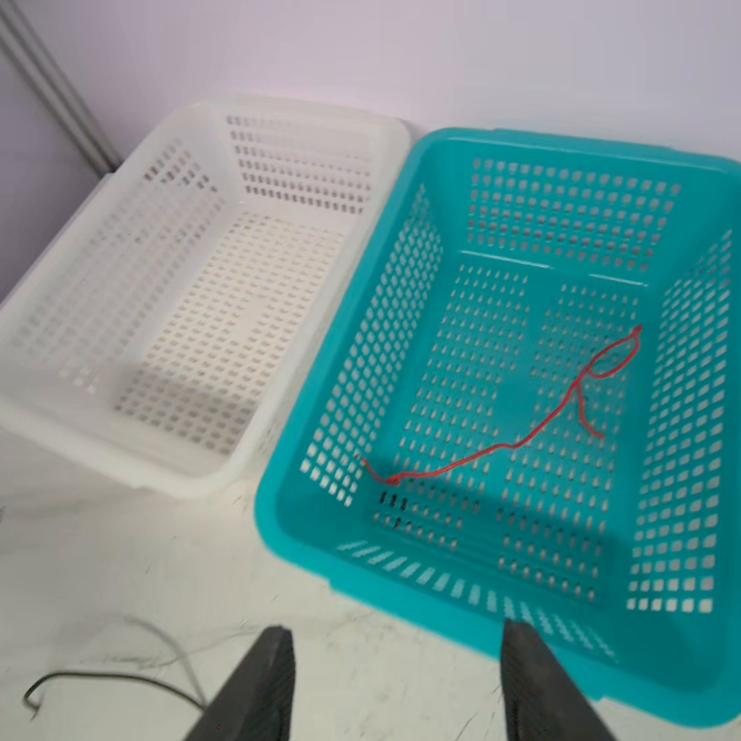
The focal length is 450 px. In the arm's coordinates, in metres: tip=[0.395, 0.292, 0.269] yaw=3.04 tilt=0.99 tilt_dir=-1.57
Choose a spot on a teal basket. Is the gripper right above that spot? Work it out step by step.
Teal basket: at (541, 244)
Going straight down, the gripper lands at: (444, 657)
Gap right in the picture: about 0.113 m
Gap up in the picture: about 0.314 m
Picture right, in the arm's axes = (cos(yaw), sin(yaw)) = (cos(3.04), sin(3.04)) = (-0.995, 0.101)
Picture up, in the arm's axes = (-sin(yaw), cos(yaw)) = (-0.101, -0.995)
Move = gap right * picture right + gap up * picture up = 0.113 * (-0.995, 0.101) + 0.314 * (-0.101, -0.995) = (-0.144, -0.301) m
Goal = tip + move = (0.395, 0.292) + (-0.144, -0.301) = (0.251, -0.009) m
Length of the move = sqrt((-0.144)^2 + (-0.301)^2) = 0.334 m
Lined up (within 0.02 m)? 0.334 >= 0.02, so no
